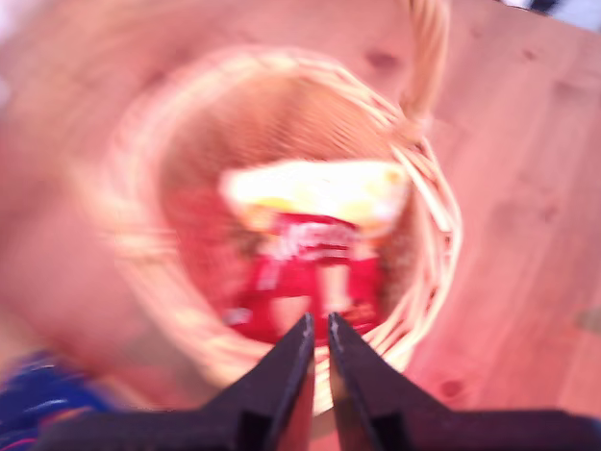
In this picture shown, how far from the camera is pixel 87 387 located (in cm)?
24.8

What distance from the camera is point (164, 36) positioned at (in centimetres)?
48.2

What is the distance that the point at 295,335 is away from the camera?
0.373 ft

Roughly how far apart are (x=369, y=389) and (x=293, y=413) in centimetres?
1.8

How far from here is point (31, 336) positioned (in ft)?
1.076

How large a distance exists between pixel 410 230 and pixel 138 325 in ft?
0.697

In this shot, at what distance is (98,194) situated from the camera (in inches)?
15.24

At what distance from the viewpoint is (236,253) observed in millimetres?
324

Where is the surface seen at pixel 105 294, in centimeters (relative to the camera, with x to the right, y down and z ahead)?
(-15.2, 5.4, 34.2)

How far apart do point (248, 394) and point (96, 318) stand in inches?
11.38

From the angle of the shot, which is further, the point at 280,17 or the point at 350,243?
the point at 280,17

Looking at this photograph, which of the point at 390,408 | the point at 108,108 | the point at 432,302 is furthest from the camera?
the point at 108,108

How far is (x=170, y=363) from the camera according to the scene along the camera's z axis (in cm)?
31.4

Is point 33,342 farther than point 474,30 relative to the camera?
No

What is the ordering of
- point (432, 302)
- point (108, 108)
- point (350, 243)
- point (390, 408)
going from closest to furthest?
point (390, 408), point (432, 302), point (350, 243), point (108, 108)

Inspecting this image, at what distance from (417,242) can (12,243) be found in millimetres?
330

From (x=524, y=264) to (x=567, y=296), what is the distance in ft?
0.121

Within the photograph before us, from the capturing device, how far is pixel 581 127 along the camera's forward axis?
0.401 m

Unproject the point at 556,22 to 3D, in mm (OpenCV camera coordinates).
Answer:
(278, -220, 473)

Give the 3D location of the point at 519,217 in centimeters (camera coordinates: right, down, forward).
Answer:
(18.1, -0.6, 35.8)

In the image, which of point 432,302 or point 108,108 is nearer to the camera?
point 432,302

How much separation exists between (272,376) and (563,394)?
0.931ft

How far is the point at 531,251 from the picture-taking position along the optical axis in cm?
34.4
